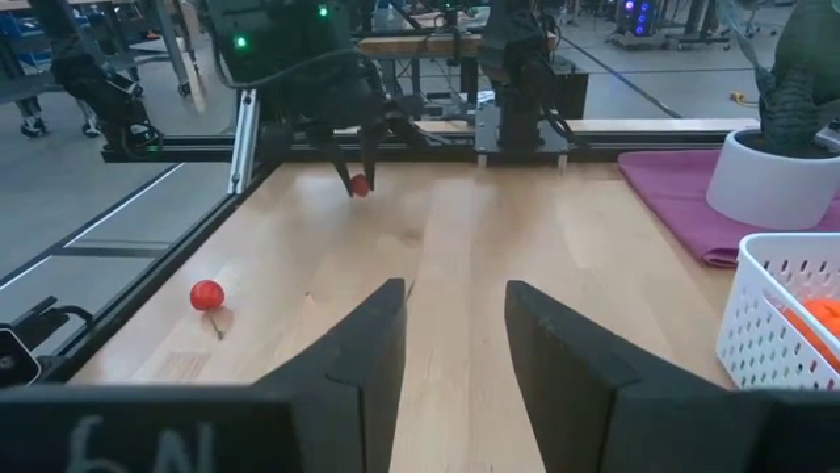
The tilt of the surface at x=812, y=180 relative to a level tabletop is 87 deg.
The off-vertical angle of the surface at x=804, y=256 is 3 deg.
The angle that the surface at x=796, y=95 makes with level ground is 73 deg.
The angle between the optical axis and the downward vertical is 58 deg.
